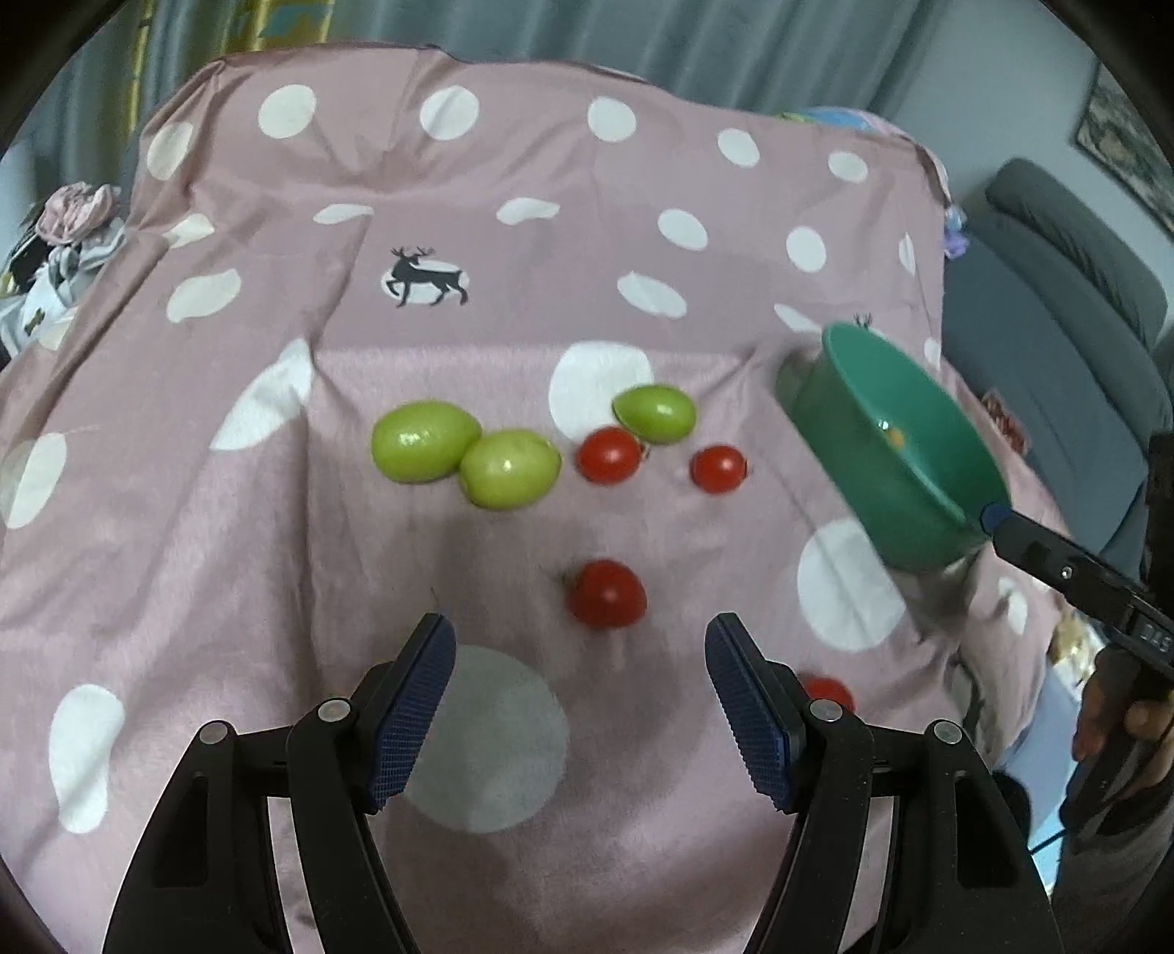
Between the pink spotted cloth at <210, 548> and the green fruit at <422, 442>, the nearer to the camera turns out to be the pink spotted cloth.
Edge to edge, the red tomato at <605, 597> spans 3.1 cm.
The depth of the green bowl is 31.6 cm.
